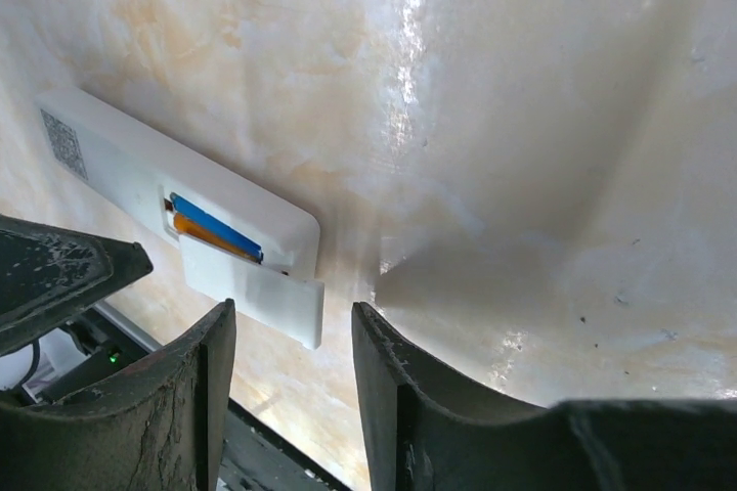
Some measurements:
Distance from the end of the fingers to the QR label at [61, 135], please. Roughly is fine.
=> 13 centimeters.
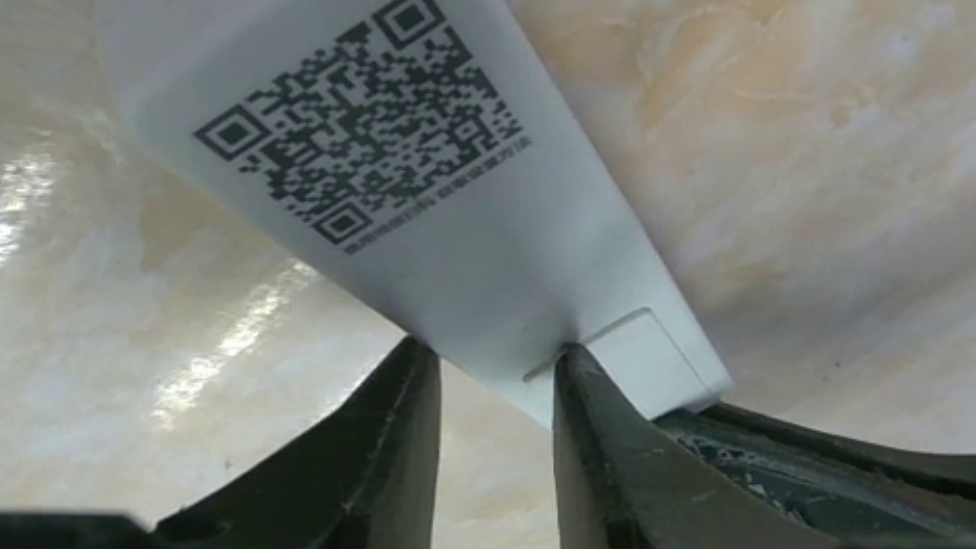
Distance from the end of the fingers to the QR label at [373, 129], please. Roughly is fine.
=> 7 centimeters.
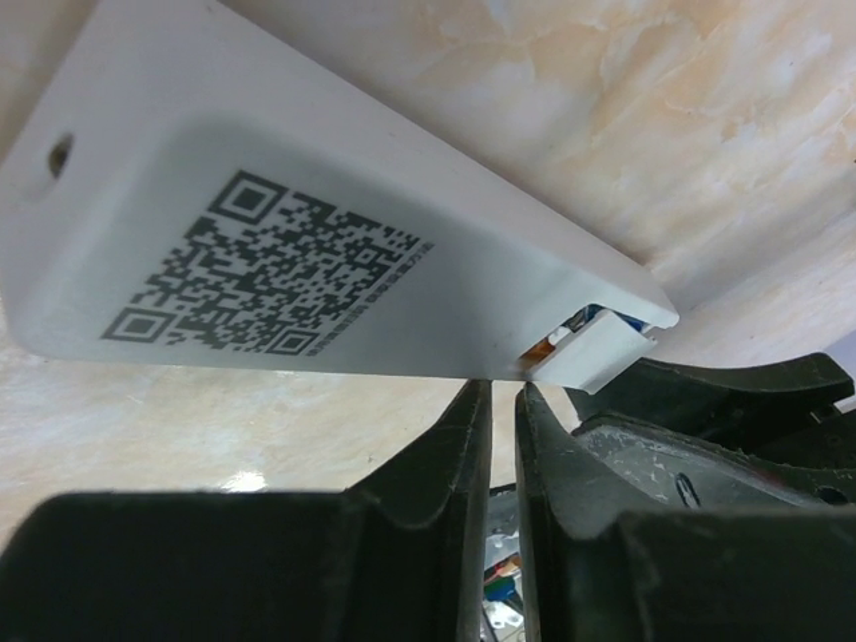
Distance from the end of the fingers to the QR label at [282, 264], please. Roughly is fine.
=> 9 centimeters.
